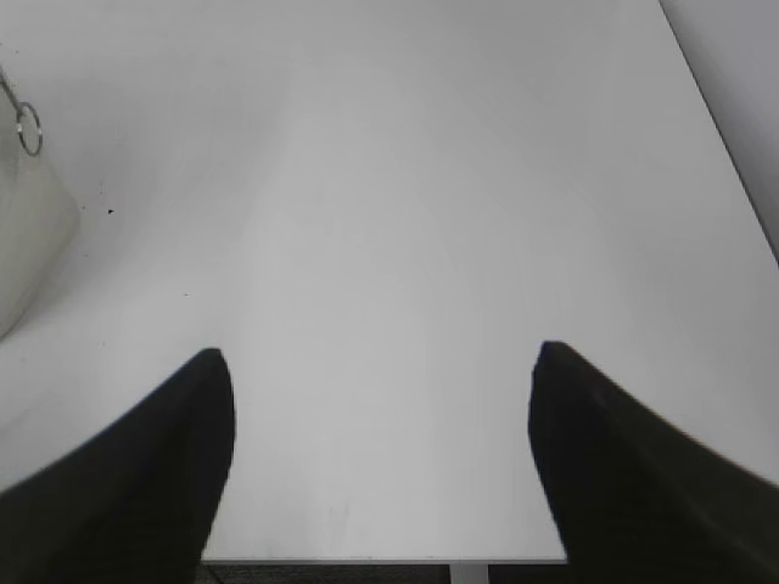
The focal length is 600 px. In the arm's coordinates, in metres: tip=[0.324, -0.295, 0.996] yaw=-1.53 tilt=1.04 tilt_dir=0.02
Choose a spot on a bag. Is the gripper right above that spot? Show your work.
Bag: pixel (31, 243)
Spot straight below the gripper: (366, 575)
Error right in the picture ≈ -0.198 m
Error up in the picture ≈ 0.173 m
Picture right, in the arm's axes = (cos(yaw), sin(yaw)) = (cos(-1.53), sin(-1.53)) = (0.041, -0.999)
Picture up, in the arm's axes = (-sin(yaw), cos(yaw)) = (0.999, 0.041)
Move = error right · picture right + error up · picture up = -0.198 · (0.041, -0.999) + 0.173 · (0.999, 0.041) = (0.165, 0.205) m
New position = tip + move = (0.324, -0.295) + (0.165, 0.205) = (0.489, -0.090) m
Length of the move = √(0.165² + 0.205²) = 0.263 m
Lined up (within 0.02 m)? 0.263 ≥ 0.02, so no
